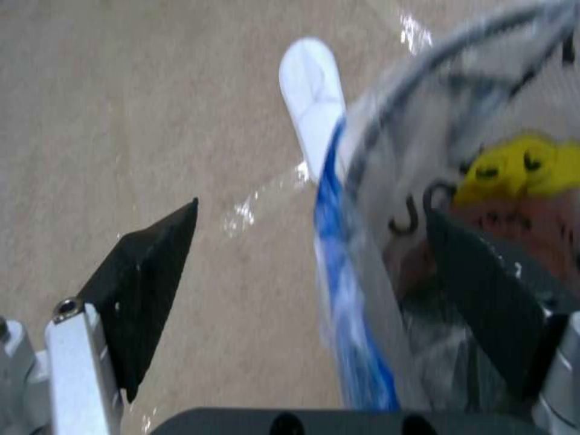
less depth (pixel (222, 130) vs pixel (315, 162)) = Pixel (315, 162).
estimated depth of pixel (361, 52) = 0.568 meters.
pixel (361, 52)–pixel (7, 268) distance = 0.789 meters.
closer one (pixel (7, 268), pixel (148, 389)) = Pixel (148, 389).
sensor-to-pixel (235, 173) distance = 0.535 meters.
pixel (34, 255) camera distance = 0.593 meters.
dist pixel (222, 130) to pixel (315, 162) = 0.215 meters.
